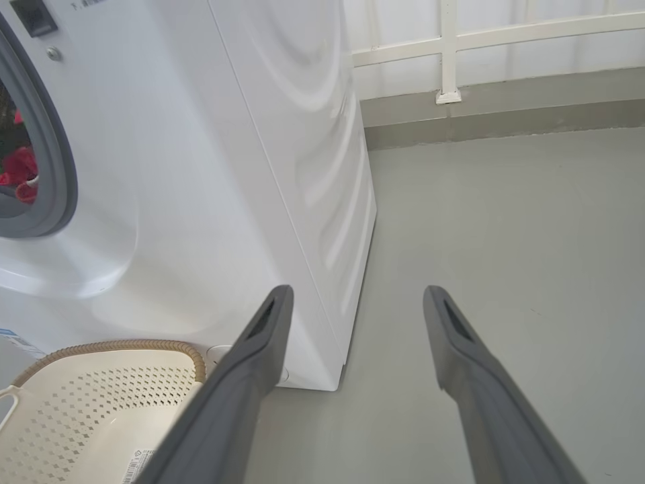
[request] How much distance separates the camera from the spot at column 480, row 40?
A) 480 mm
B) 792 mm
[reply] B)
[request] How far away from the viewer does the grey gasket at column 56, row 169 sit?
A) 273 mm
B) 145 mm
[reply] A)
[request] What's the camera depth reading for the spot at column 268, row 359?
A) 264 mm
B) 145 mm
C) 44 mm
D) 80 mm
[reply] D)
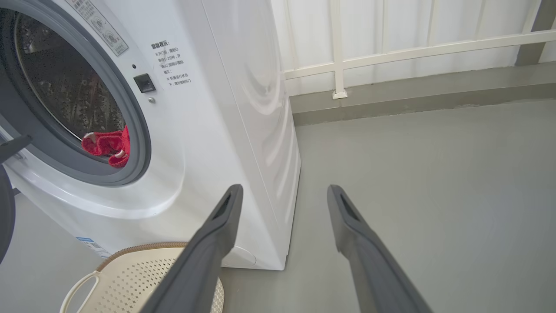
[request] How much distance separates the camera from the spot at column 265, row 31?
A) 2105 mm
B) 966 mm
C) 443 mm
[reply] C)
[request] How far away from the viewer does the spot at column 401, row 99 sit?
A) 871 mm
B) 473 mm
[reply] A)
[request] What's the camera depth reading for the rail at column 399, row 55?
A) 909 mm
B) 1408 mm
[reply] A)
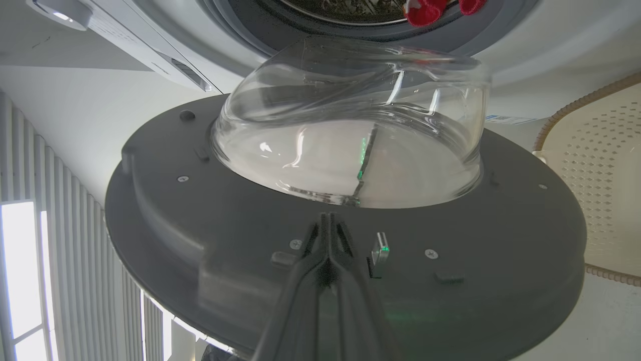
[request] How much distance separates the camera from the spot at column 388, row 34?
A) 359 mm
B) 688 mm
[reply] A)
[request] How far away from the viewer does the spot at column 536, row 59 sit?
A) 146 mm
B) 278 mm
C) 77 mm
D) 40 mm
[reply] B)
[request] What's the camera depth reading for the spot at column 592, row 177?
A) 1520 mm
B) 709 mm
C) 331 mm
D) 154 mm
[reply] C)
